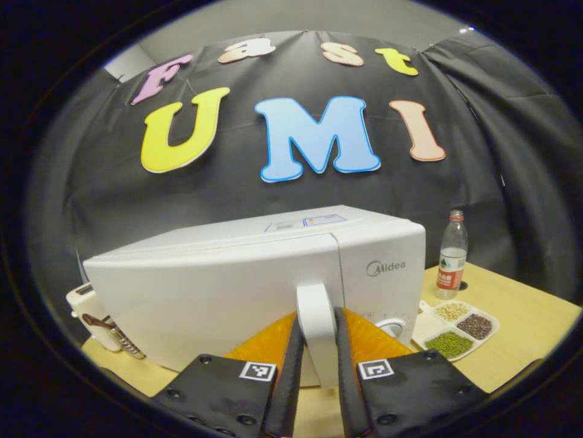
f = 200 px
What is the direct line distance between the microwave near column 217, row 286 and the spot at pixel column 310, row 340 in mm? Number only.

90

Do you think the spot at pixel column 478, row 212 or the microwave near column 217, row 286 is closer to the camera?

microwave near column 217, row 286

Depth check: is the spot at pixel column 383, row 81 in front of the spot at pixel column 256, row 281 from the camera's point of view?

no

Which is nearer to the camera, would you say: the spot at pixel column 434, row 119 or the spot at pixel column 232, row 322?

spot at pixel column 232, row 322

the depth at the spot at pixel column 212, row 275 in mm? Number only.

146

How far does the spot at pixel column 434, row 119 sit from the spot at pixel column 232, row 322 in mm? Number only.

959

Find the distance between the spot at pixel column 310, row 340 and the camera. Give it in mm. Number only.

102

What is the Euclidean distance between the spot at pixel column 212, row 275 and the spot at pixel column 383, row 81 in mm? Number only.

917

